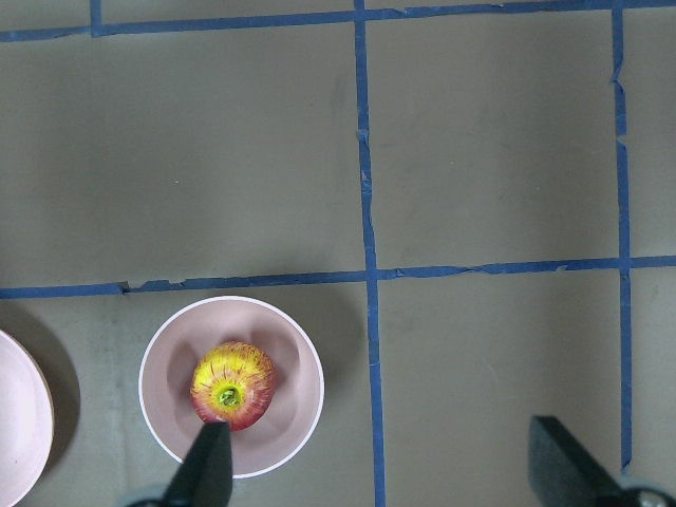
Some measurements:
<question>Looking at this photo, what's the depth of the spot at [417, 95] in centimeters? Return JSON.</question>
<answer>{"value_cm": 44.6}</answer>
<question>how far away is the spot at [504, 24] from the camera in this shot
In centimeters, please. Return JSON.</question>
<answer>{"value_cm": 44.2}</answer>
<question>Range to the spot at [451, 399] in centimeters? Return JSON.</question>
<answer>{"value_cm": 46.0}</answer>
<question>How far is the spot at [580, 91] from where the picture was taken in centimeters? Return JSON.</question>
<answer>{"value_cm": 44.5}</answer>
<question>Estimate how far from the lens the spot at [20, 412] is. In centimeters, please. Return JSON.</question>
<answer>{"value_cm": 45.9}</answer>
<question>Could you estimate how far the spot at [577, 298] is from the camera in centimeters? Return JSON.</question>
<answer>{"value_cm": 45.5}</answer>
